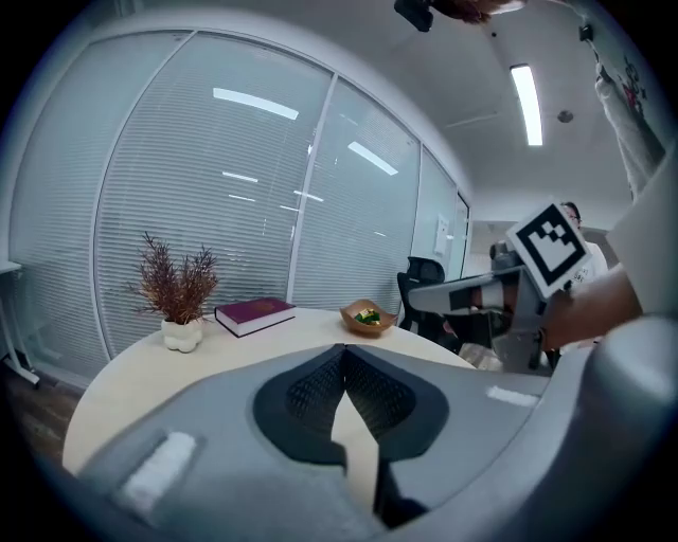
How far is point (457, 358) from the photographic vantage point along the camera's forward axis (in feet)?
1.452

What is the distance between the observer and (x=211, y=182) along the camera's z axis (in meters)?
0.568

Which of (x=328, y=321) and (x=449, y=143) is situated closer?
(x=328, y=321)

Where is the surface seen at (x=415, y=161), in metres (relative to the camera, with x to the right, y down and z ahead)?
(0.747, -1.076, 1.335)

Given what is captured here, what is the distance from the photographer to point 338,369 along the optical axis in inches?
3.71

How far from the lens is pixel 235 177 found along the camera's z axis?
2.054 feet

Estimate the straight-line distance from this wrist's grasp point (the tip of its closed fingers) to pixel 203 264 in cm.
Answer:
42.0

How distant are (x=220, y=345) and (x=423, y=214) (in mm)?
1819

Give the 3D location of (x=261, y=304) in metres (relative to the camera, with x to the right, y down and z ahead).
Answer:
(-0.323, 0.144, 0.601)

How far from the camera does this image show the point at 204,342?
0.346 meters

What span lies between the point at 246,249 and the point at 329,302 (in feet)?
1.937

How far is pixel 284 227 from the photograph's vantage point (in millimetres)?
806

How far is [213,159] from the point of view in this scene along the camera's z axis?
54.7 cm

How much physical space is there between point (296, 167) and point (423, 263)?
102.1cm

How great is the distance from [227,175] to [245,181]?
0.093 meters

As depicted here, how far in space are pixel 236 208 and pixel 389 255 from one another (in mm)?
1108

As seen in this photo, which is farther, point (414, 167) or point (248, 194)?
point (414, 167)

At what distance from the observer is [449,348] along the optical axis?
105.6 cm

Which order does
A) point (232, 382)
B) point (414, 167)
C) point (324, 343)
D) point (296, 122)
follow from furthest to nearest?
point (414, 167) → point (296, 122) → point (324, 343) → point (232, 382)

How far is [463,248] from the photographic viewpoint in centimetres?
251.3

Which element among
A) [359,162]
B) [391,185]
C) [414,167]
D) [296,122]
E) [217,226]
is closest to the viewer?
[217,226]

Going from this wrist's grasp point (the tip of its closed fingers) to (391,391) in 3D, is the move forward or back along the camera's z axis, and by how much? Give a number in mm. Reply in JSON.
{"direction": "back", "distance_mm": 46}

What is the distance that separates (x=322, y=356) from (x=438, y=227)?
82.65 inches

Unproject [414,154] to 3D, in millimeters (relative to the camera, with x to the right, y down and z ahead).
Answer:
(739, -1153, 1315)

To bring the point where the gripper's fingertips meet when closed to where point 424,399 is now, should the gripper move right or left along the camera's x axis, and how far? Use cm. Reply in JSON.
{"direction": "right", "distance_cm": 2.4}

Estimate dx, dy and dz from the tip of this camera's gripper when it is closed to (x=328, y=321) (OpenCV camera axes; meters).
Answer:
(-0.060, 0.175, 0.565)
